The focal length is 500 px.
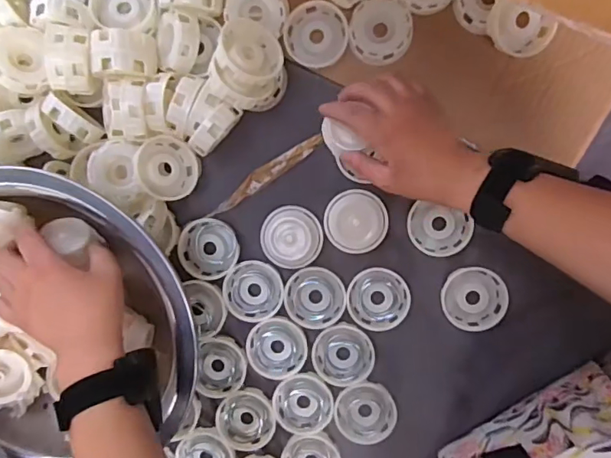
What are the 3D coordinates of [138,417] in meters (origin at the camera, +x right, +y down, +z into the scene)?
(-0.116, 0.131, 0.344)

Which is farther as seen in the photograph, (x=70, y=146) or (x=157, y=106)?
(x=70, y=146)

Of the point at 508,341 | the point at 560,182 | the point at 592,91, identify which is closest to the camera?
the point at 560,182

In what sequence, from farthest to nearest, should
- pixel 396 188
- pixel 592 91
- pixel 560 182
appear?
pixel 592 91
pixel 396 188
pixel 560 182

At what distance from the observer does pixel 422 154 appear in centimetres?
37.9

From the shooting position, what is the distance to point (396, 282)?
0.50 metres

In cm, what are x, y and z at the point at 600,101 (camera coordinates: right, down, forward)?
(26.6, -11.5, 44.6)

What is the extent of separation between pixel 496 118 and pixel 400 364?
0.26 m

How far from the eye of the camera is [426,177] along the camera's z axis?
383mm

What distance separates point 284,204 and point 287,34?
0.17 metres

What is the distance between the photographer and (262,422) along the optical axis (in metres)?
0.51

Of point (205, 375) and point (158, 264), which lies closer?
point (158, 264)

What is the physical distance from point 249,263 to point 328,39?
0.775 ft

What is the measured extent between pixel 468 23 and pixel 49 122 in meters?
0.41

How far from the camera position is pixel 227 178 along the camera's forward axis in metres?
0.53

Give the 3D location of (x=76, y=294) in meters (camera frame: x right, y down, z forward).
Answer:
(-0.169, 0.048, 0.365)

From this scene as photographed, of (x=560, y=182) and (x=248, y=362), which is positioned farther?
(x=248, y=362)

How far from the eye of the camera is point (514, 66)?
457 mm

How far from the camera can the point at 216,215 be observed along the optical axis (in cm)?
50.8

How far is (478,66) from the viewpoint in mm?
468

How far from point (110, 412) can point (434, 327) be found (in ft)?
1.01

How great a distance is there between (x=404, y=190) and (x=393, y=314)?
0.16 m

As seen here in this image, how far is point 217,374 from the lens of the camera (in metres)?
0.52
